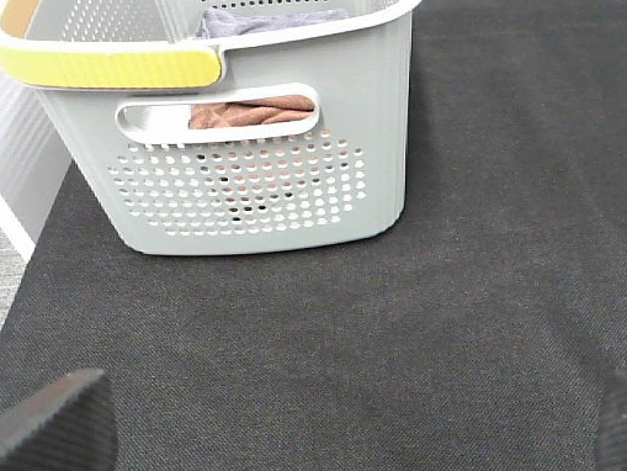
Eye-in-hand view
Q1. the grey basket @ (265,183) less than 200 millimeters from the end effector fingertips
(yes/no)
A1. no

